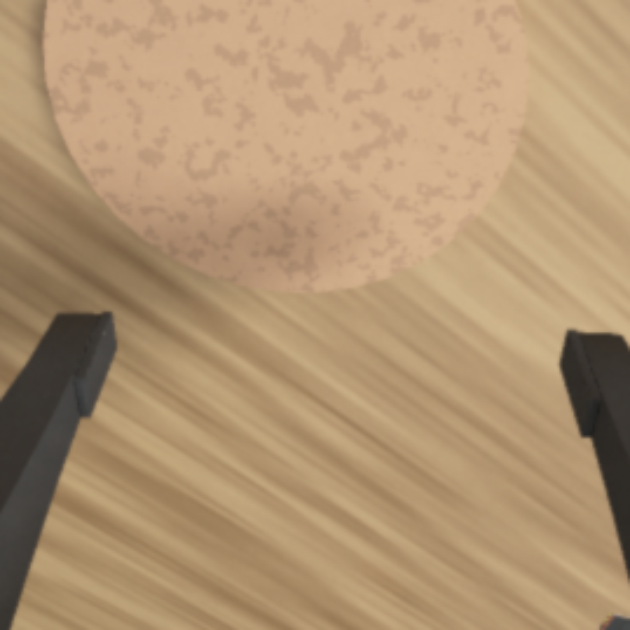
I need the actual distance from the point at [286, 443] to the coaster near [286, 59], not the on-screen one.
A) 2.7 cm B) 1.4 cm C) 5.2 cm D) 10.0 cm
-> D)
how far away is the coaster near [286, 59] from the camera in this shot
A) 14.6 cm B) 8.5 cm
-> A)
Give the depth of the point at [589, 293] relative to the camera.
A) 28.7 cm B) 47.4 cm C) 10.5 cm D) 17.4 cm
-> D)
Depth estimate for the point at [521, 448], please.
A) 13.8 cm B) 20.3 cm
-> B)
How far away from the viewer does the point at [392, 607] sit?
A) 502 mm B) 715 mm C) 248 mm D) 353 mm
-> C)
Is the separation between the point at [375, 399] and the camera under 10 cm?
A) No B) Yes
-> A)
